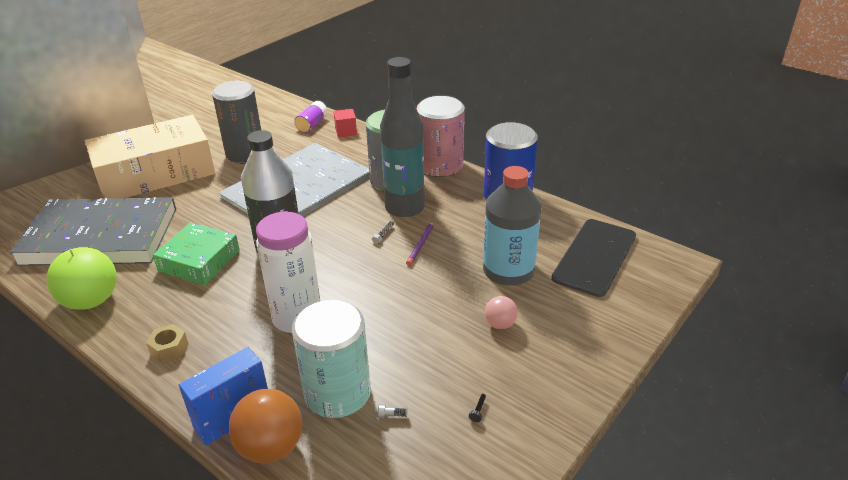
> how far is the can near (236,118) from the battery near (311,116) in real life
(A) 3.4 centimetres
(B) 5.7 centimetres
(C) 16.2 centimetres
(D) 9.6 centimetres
(C) 16.2 centimetres
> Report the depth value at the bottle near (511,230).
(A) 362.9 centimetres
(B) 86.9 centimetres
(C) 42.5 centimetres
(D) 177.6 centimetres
(B) 86.9 centimetres
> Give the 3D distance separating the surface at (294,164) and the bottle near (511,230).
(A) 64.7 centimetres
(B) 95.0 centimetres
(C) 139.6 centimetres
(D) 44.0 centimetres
(D) 44.0 centimetres
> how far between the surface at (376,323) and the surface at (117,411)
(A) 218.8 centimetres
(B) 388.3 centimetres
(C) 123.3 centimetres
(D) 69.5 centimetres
(C) 123.3 centimetres
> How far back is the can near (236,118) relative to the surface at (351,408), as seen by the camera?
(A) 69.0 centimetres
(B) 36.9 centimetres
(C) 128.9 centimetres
(B) 36.9 centimetres
